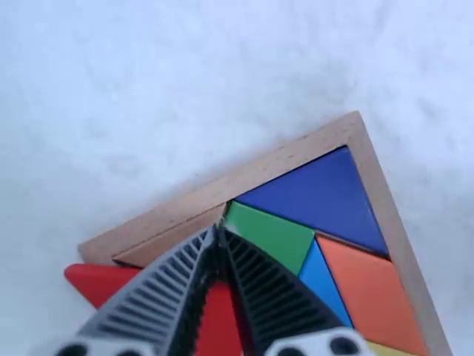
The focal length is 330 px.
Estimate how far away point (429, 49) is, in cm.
13.4
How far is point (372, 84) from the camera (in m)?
0.134
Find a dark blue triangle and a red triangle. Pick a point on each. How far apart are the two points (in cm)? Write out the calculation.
Dark blue triangle: at (318, 193), depth ≈ 12.8 cm
Red triangle: at (92, 280), depth ≈ 12.8 cm
Difference across the image ≈ 9.2 cm
Depth difference = 12.8 - 12.8 = 0.0 cm
Total distance = sqrt(difference across the image^2 + depth difference^2) = sqrt(9.2^2 + 0.0^2) = 9.2 cm
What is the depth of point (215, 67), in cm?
12.9
